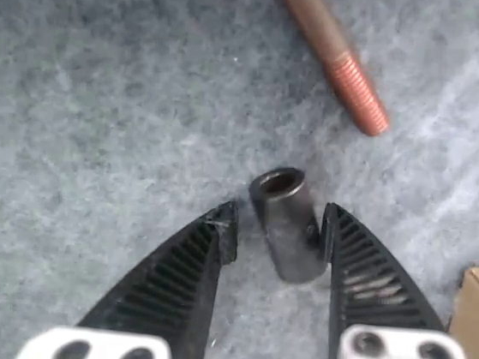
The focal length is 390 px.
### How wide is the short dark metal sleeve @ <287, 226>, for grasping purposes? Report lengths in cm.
1.8

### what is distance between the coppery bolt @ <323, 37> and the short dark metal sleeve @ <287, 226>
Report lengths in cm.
5.8

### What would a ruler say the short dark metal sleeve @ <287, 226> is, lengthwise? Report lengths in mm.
39

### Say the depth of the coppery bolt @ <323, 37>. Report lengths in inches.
4.4

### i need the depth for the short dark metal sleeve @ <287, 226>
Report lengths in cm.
12.0

